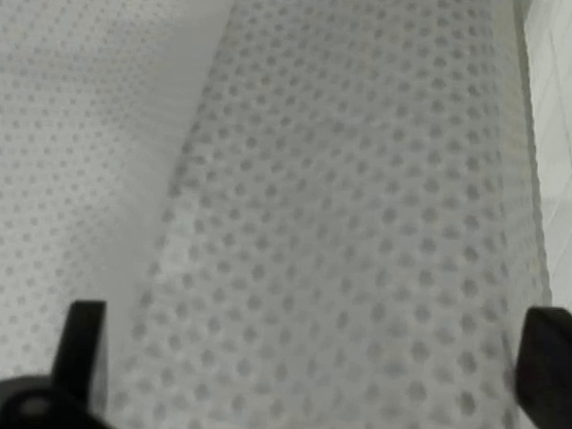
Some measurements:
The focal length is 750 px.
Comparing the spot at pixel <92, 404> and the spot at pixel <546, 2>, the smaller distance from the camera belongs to the spot at pixel <92, 404>.
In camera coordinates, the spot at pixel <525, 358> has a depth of 166 mm.
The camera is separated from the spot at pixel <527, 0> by 1301 mm.
